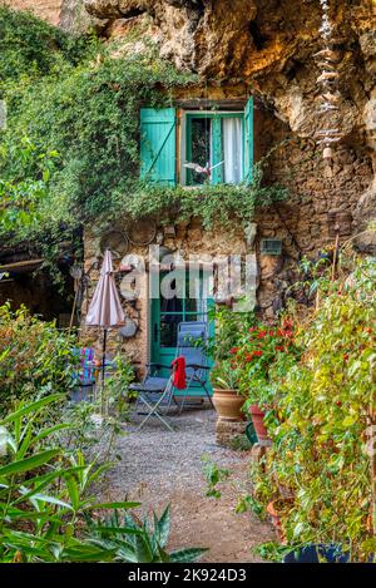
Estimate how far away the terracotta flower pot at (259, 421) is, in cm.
461.7
